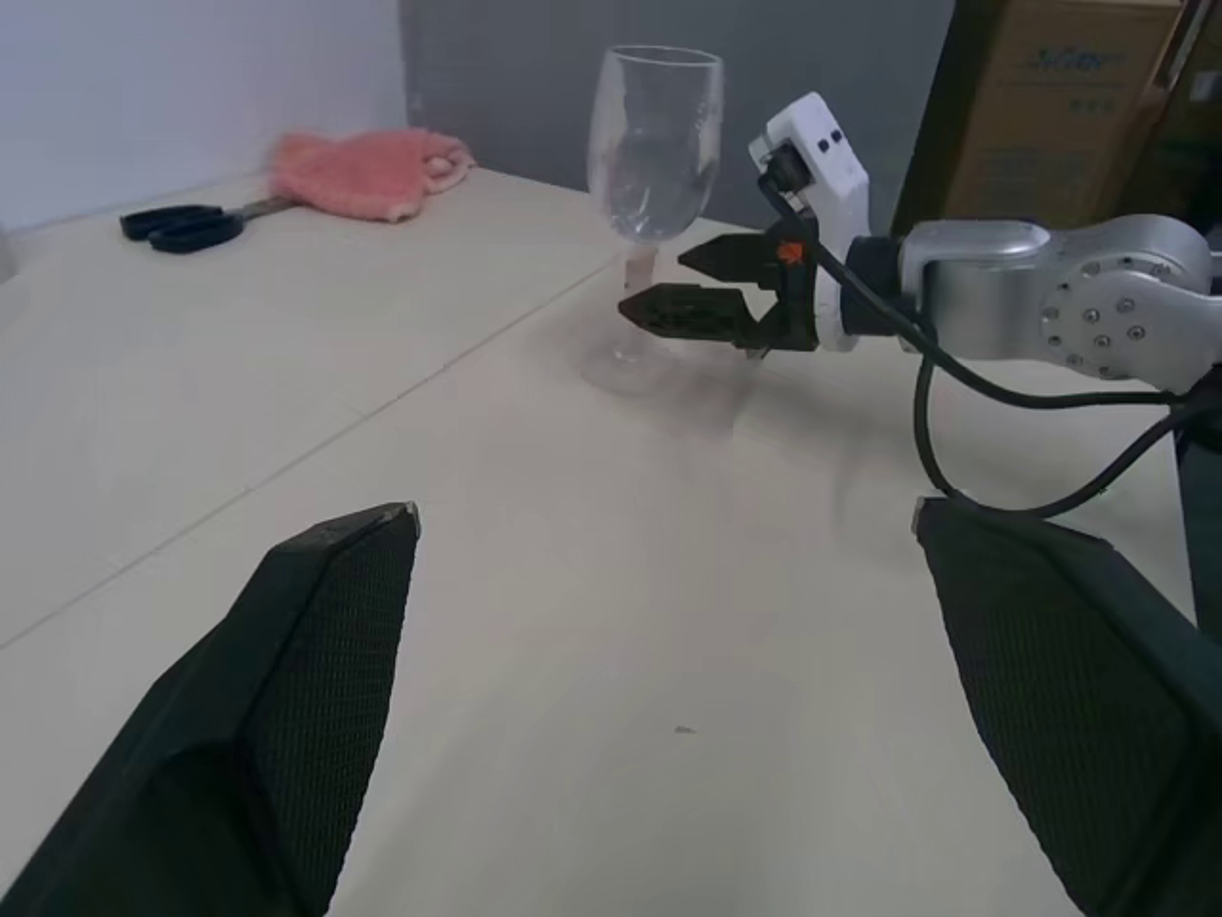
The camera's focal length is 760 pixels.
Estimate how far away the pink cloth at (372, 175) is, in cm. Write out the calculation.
True span ≈ 19.4 cm
Edges: (272, 180), (468, 171)
Span in the image = √((468 − 272)² + (180 − 171)²) = 196 px
Depth = focal length × true span / span in the image = 760 × 19.4 / 196 = 75.2 cm
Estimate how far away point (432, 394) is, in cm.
42.8
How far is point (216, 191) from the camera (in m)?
0.695
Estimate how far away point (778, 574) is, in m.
0.324
